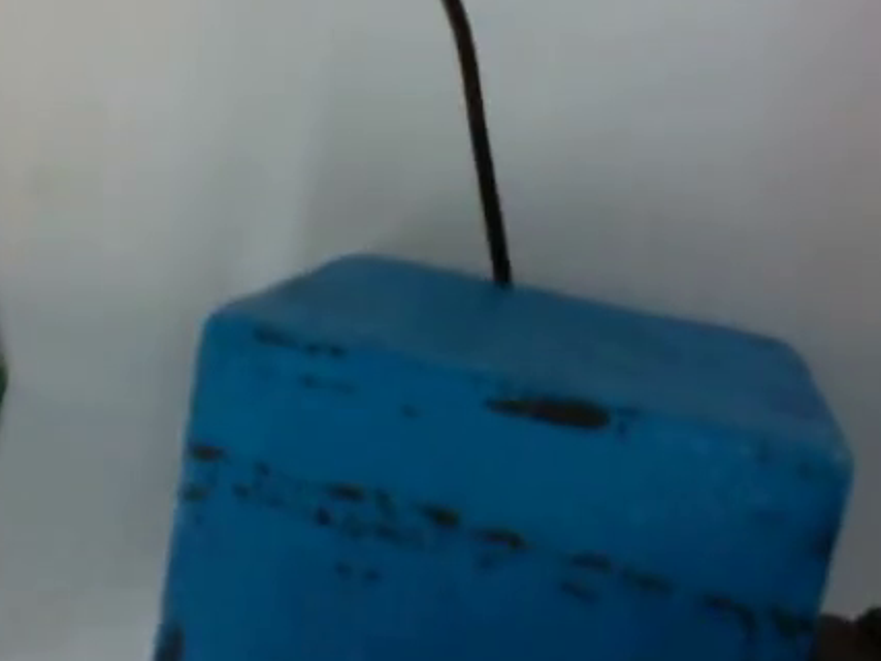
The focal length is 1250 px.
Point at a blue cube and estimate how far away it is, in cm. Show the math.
Location: (506, 533)
Edge pixels: (176, 527), (813, 621)
Span in pixels = √((813 - 176)² + (621 - 527)²) = 644 px
True span ≈ 5.0 cm
Depth = focal length · true span / span in pixels = 1250 · 5.0 / 644 = 9.7 cm
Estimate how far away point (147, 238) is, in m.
0.154
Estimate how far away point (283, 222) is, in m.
0.149
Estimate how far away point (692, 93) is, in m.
0.136
